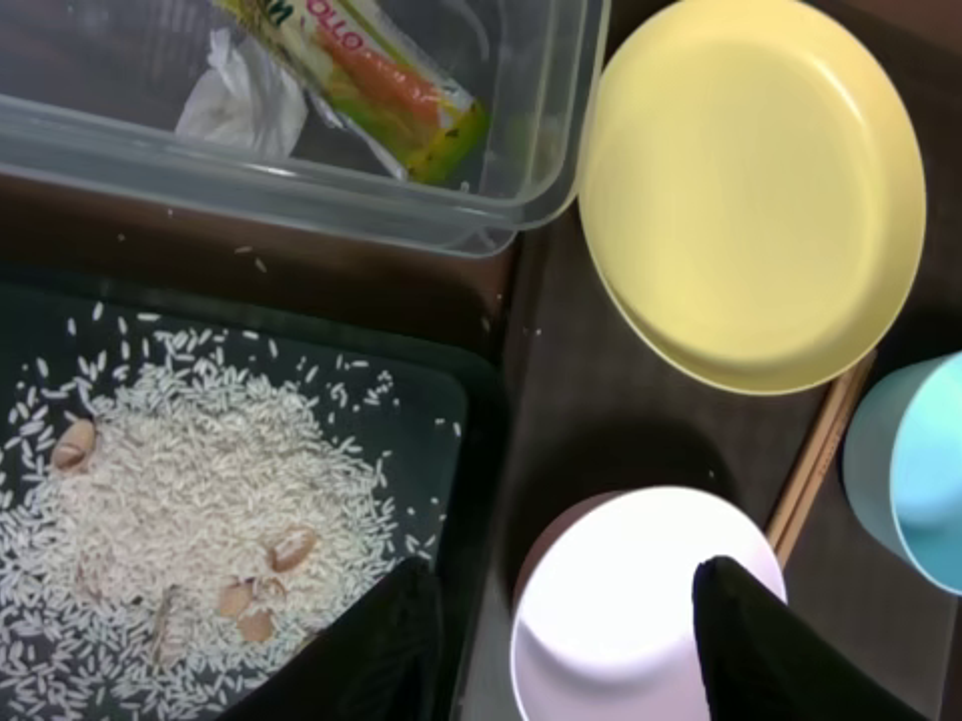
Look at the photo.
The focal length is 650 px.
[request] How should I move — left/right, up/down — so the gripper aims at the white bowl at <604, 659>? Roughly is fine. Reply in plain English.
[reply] Correction is 1 inch to the right and 7 inches down.
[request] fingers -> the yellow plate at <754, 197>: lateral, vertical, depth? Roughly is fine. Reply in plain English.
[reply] The fingertips need to go 4 inches to the right, 0 inches up and 10 inches forward.
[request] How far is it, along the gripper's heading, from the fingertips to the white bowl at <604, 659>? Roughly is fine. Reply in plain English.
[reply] Around 5 inches forward.
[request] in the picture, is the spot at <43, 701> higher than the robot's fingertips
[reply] No.
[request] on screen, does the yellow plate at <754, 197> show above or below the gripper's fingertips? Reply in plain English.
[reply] In the photo, the yellow plate at <754, 197> is above the gripper's fingertips.
